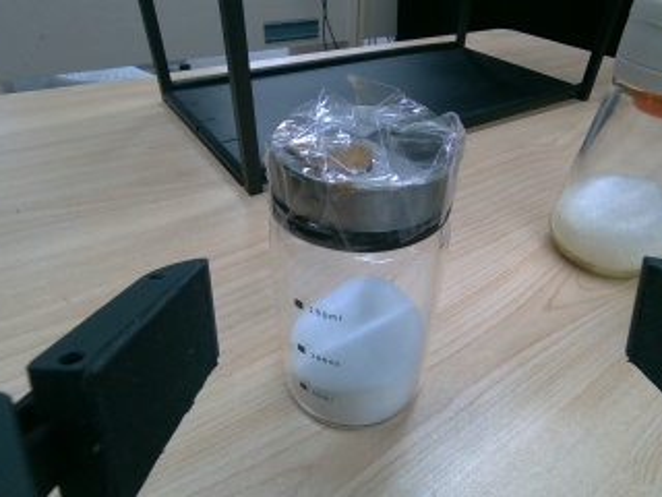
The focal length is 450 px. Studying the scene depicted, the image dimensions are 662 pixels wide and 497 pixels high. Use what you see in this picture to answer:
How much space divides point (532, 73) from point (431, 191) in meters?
0.526

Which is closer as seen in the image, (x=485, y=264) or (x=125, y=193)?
(x=485, y=264)

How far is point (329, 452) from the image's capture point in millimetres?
168

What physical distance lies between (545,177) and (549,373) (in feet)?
0.689

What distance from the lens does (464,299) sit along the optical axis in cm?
23.4

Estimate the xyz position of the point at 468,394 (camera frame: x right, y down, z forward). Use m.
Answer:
(0.059, 0.062, 0.186)

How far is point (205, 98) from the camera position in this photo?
1.474 ft

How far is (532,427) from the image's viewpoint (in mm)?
173

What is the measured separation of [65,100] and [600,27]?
1.839ft

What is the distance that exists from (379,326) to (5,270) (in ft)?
0.714

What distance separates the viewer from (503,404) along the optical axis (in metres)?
0.181

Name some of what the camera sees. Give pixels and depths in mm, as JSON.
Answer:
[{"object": "steel-lidded jar", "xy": [360, 259], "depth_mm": 133}, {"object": "black two-tier metal rack", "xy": [509, 85], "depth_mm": 505}]

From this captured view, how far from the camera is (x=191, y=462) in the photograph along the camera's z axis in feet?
0.545

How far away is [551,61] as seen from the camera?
0.645 meters

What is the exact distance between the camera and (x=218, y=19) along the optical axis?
1523mm

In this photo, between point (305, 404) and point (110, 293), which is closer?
point (305, 404)

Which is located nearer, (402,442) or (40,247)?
(402,442)

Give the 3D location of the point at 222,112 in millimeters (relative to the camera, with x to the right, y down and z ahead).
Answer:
(-98, -123, 420)
